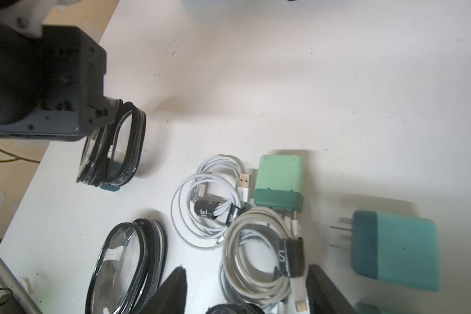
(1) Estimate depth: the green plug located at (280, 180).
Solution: It's 17.1 centimeters away.
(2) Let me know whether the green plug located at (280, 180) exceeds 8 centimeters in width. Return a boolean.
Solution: False
